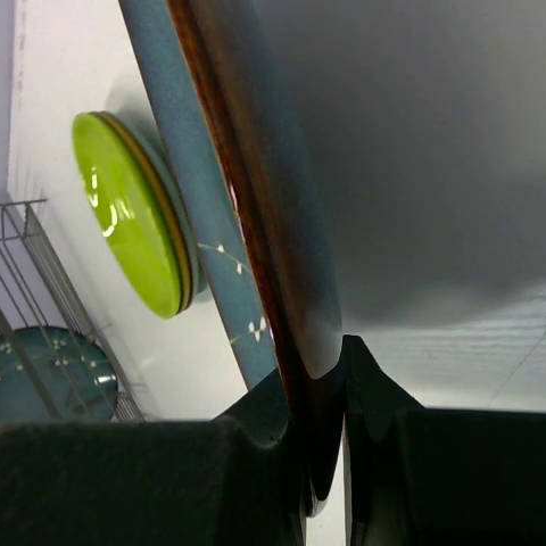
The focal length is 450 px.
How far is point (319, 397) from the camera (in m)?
0.10
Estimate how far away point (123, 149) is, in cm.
25.4
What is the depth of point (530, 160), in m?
0.13
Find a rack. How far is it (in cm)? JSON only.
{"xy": [11, 266], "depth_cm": 77.0}
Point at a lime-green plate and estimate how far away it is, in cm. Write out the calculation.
Position in the image: (121, 196)
Opposite edges: (85, 114), (171, 315)
Size in pixels = sqrt((171 - 85)^2 + (315 - 114)^2) = 219 px
True size ≈ 13.9 cm
Distance = focal length * true size / size in pixels = 450 * 13.9 / 219 = 28.6 cm
